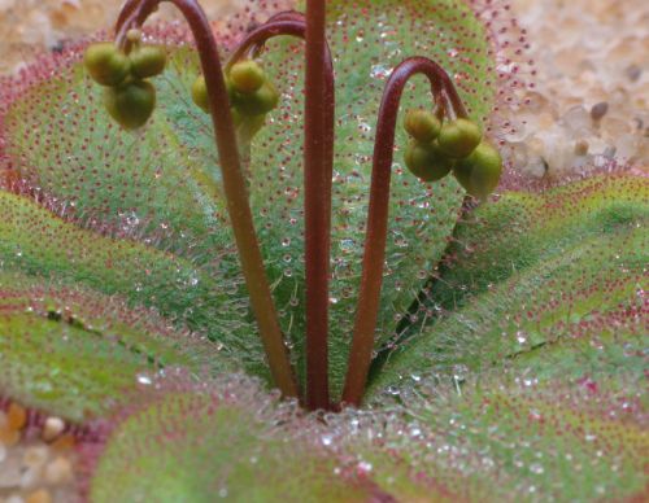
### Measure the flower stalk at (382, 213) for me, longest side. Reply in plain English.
Taking its longest dimension, the flower stalk at (382, 213) measures about 2.4 centimetres.

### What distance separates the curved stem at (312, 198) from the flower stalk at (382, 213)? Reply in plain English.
The flower stalk at (382, 213) lies at a distance from the curved stem at (312, 198) of about 0.5 centimetres.

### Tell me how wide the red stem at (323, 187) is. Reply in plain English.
The red stem at (323, 187) measures 0.2 centimetres across.

